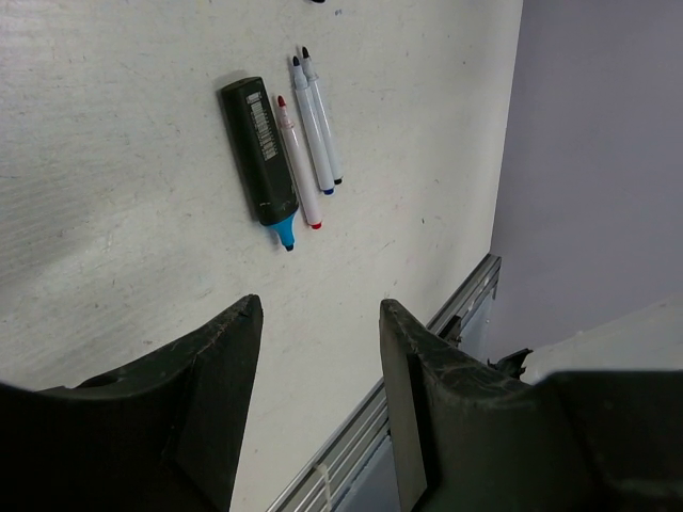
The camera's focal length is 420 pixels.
Operator: The stubby black highlighter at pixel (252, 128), left of the hand or right of it?
A: left B: right
Robot: A: left
Operator: Which way to the blue cap at pixel (283, 228) from the tool tip, left or right?
A: right B: left
Robot: B: left
Operator: Distance from the jaw tips to the stubby black highlighter along the approach axis?
A: 58 millimetres B: 35 millimetres C: 96 millimetres
Robot: C: 96 millimetres
Operator: What is the distance between the camera and the blue cap at pixel (283, 228)?
A: 1073 millimetres B: 508 millimetres C: 241 millimetres D: 114 millimetres
Robot: C: 241 millimetres
